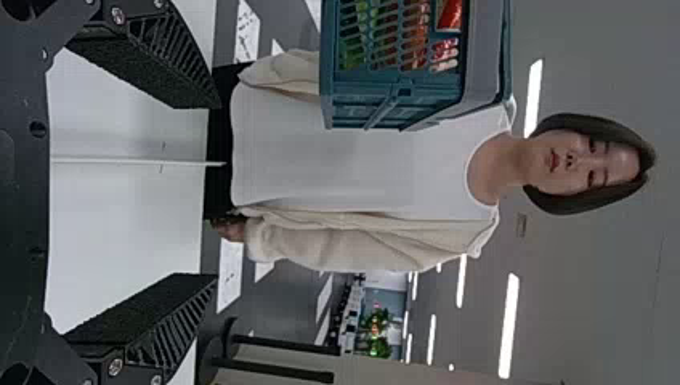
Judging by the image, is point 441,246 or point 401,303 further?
point 401,303

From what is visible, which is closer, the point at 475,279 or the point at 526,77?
the point at 526,77

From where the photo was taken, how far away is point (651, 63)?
2.18m

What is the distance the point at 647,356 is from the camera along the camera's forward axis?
2000 millimetres

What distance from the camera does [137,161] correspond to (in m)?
0.47

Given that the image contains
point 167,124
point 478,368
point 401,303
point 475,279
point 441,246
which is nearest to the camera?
point 167,124

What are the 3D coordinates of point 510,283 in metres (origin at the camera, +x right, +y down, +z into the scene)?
(1.955, 1.059, 3.966)

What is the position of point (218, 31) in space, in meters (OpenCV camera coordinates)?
(-0.767, -1.012, 2.188)

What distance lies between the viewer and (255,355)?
2.88 metres

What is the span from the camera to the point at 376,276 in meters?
14.24

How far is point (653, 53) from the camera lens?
85.56 inches

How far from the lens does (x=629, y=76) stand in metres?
2.37

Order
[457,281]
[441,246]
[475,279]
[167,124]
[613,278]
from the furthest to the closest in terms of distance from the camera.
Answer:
1. [457,281]
2. [475,279]
3. [613,278]
4. [441,246]
5. [167,124]

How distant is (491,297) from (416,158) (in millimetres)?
4588

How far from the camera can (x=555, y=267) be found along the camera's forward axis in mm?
3093

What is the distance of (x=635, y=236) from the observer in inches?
85.16

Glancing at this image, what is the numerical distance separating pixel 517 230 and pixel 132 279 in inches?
166.51

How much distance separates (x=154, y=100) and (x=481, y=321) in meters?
5.35

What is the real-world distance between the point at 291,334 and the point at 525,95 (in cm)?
435.2

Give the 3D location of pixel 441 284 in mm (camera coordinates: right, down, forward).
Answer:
(2313, 2140, 7906)

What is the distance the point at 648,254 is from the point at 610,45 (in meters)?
1.60

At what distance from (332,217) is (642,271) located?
90.76 inches

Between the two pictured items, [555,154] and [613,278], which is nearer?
[555,154]
